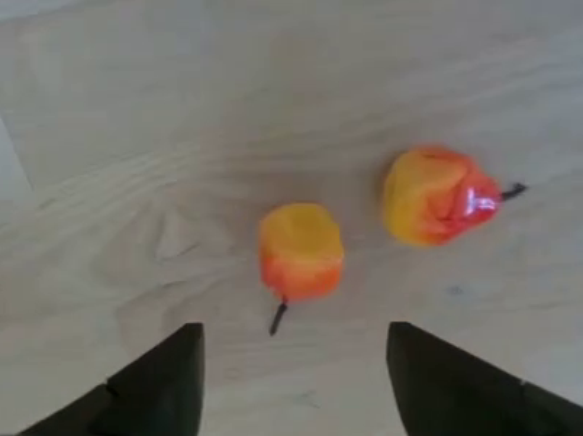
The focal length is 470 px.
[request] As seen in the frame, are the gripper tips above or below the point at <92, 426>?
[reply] In the frame, the gripper tips are above the point at <92, 426>.
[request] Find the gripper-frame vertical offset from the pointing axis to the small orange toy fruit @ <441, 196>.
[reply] Move 25 millimetres up.
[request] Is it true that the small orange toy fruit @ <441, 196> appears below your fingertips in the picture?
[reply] No.
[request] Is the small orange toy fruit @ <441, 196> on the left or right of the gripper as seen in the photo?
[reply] Going by the photo, right.
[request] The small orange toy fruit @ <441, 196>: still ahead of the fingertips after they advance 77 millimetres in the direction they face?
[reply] no
